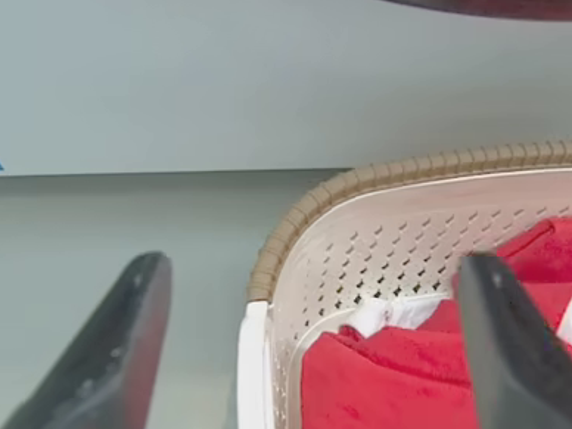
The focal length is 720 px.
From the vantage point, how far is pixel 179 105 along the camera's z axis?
38.6 centimetres

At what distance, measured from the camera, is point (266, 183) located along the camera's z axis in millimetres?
486

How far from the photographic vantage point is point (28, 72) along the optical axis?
35.4cm

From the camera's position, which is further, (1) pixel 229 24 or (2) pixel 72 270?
(2) pixel 72 270

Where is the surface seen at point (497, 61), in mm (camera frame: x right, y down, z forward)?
(105, -76, 356)

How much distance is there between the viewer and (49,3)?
307 mm

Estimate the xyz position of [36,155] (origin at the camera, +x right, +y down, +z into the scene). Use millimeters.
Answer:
(-147, -35, 432)

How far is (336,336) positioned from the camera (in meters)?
0.388

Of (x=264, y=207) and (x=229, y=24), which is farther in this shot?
(x=264, y=207)

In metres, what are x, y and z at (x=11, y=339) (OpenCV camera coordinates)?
(-0.162, 0.075, 0.427)

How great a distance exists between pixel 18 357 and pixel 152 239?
0.107 m

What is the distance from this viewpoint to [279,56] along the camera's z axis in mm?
345

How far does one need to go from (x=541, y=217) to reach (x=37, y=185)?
0.313m

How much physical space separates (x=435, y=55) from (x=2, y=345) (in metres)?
0.295

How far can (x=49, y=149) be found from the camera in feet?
1.397

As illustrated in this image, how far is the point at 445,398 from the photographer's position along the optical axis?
13.45 inches

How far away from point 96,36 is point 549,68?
0.223 m

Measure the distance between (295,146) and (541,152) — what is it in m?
0.144

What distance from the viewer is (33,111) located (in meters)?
0.385

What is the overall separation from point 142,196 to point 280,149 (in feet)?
0.346
